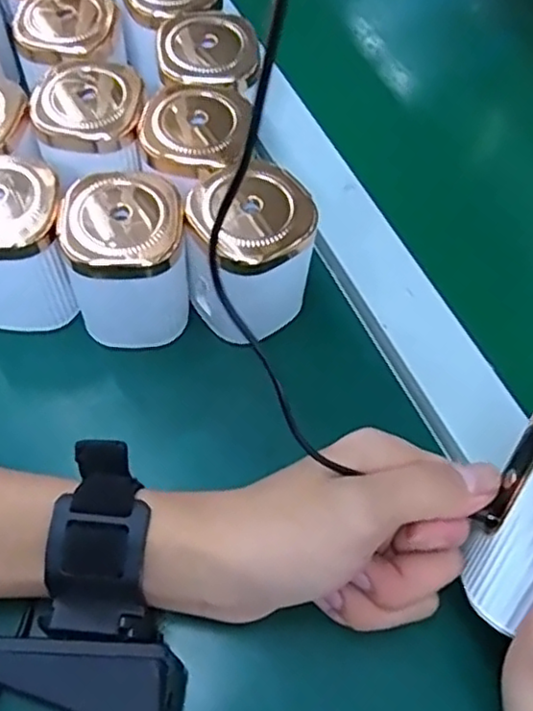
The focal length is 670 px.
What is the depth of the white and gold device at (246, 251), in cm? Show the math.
Edge pixels: (257, 158), (257, 339)
True size ≈ 8.8 cm
Size in the image = 339 - 158 = 181 px
Distance = focal length × true size / size in the image = 670 × 8.8 / 181 = 32.6 cm
